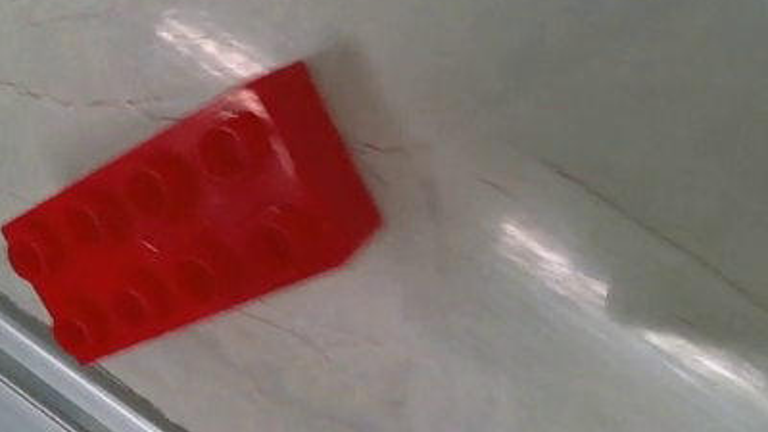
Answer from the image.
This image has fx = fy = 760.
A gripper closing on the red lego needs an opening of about 3 cm.
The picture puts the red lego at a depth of 12 cm.
